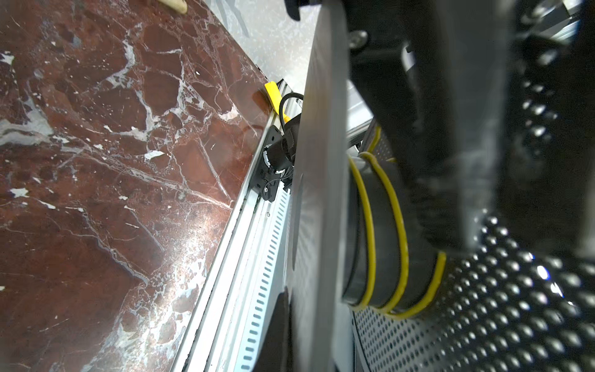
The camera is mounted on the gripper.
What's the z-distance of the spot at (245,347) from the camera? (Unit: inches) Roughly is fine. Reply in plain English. From the lens, the spot at (245,347) is about 13 inches away.
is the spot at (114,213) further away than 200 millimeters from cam Yes
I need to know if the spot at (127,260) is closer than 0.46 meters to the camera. Yes
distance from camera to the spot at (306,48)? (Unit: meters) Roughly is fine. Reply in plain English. The spot at (306,48) lies at roughly 0.62 meters from the camera.
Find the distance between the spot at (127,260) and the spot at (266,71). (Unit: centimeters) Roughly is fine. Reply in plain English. The distance from the spot at (127,260) to the spot at (266,71) is 62 centimeters.
